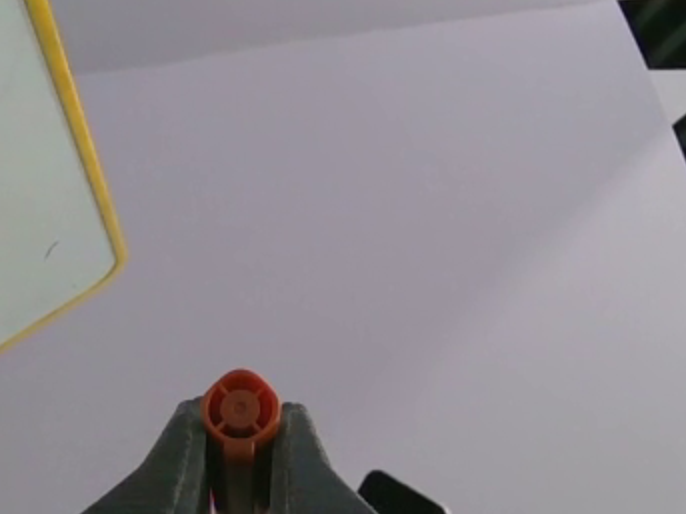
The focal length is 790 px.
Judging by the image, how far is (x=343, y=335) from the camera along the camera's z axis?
0.86 meters

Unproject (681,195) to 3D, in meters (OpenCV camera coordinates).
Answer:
(0.412, -0.074, 0.999)

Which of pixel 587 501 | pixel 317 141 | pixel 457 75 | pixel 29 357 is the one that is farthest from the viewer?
pixel 457 75

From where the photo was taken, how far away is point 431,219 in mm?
927

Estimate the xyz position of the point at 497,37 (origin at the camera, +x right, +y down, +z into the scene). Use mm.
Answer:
(191, -274, 1024)

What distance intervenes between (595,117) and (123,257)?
2.489ft

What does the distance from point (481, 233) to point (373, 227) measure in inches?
5.05

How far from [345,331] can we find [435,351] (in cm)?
10.3

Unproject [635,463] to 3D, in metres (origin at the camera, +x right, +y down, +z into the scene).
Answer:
(0.323, 0.229, 0.877)

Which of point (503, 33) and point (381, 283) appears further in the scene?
point (503, 33)

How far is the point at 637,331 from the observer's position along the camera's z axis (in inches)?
36.59

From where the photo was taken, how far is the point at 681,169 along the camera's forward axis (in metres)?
1.01

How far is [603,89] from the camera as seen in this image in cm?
102.8

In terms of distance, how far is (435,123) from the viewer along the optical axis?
38.13 inches

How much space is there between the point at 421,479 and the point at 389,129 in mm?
409

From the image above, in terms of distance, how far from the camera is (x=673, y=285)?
3.139 ft

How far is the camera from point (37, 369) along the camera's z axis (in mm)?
789

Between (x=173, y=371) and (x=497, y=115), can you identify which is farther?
(x=497, y=115)

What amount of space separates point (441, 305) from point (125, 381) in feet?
1.18

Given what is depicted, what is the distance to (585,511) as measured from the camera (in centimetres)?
84.9

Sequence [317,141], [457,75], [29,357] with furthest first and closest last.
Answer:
[457,75]
[317,141]
[29,357]

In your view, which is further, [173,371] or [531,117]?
[531,117]
